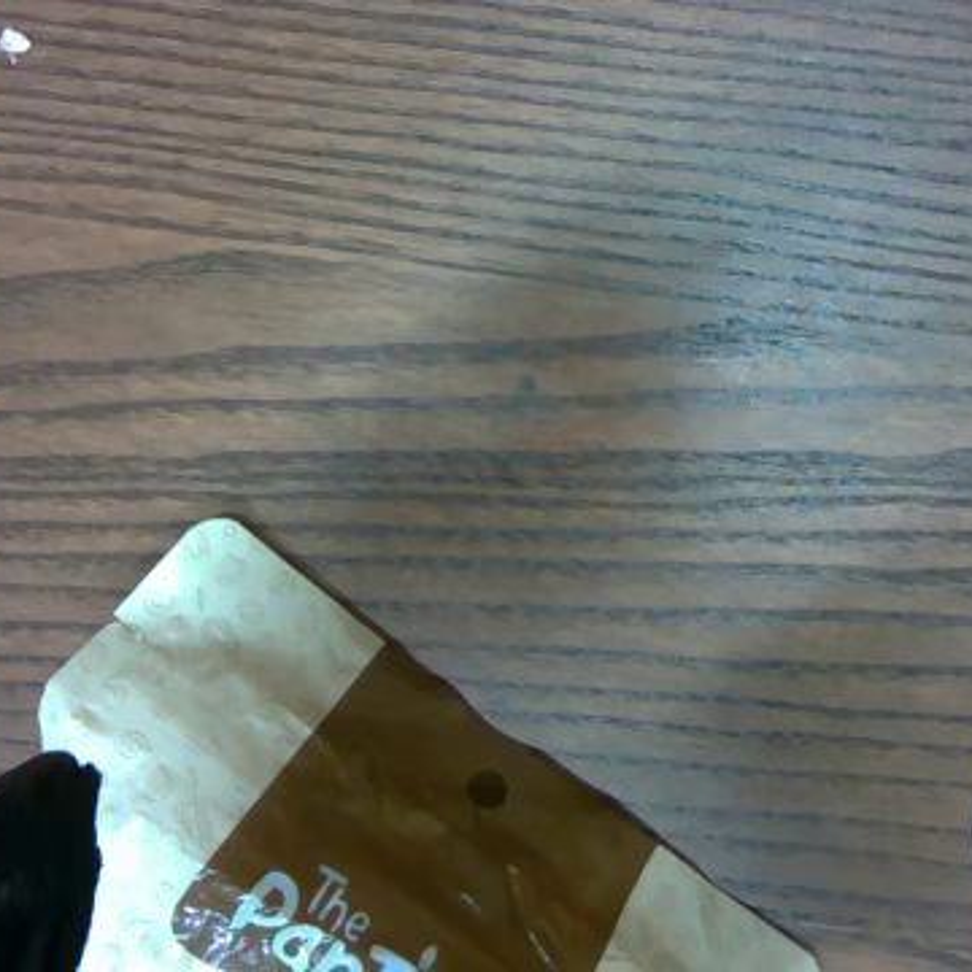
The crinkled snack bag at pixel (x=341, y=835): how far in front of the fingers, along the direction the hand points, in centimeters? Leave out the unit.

4.5

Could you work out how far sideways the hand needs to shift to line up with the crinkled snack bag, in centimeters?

3.9 to the left

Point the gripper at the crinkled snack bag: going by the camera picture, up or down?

down

